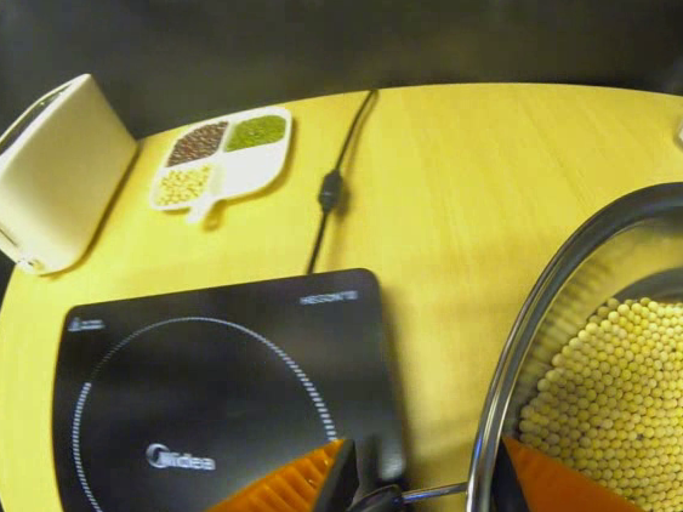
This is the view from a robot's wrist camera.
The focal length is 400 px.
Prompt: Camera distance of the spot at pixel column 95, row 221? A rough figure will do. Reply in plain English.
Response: The spot at pixel column 95, row 221 is at a depth of 34 cm.

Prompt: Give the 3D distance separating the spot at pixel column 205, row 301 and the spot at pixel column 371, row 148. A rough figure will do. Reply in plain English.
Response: The Euclidean distance from the spot at pixel column 205, row 301 to the spot at pixel column 371, row 148 measures 22 cm.

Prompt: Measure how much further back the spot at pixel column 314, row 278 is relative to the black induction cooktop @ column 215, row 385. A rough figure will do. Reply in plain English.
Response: The spot at pixel column 314, row 278 is farther from the camera than the black induction cooktop @ column 215, row 385 by 3 cm.

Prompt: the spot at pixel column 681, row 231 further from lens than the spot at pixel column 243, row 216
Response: No.

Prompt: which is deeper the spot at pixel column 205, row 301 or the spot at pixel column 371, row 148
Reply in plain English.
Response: Measured from the camera, the farther of the spot at pixel column 205, row 301 and the spot at pixel column 371, row 148 is the spot at pixel column 371, row 148.

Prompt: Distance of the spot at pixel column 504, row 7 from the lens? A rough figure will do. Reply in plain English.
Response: Relative to the camera, the spot at pixel column 504, row 7 sits at a depth of 30 cm.

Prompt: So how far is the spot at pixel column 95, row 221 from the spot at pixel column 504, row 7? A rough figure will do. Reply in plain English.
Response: The real-world distance between the spot at pixel column 95, row 221 and the spot at pixel column 504, row 7 is approximately 48 cm.

